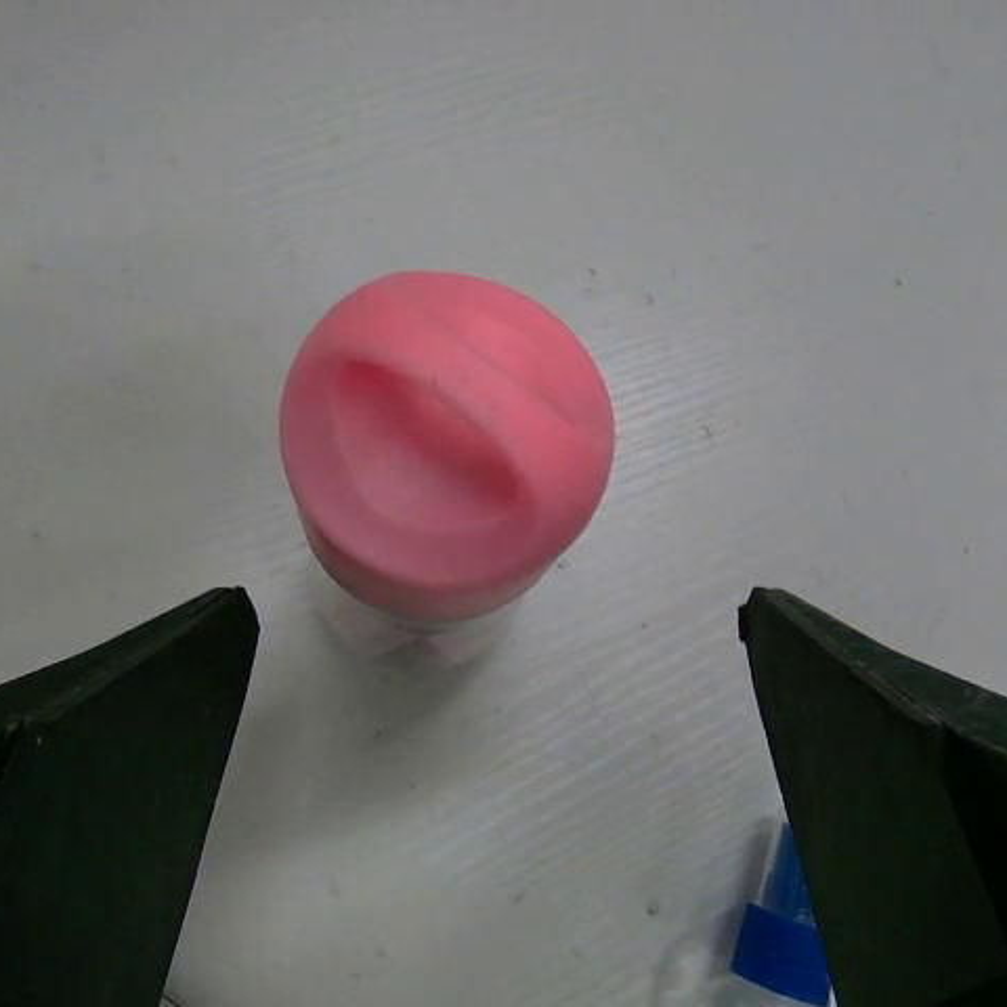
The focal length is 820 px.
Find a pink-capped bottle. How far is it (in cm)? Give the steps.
Location: (447, 414)
Edges: (286, 467), (609, 467)
Size in the image = 609 - 286 = 323 px
True size ≈ 3.7 cm
Depth = focal length × true size / size in the image = 820 × 3.7 / 323 = 9.4 cm
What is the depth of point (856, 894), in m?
0.101
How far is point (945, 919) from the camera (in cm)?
7.9
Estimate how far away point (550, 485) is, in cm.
9.0
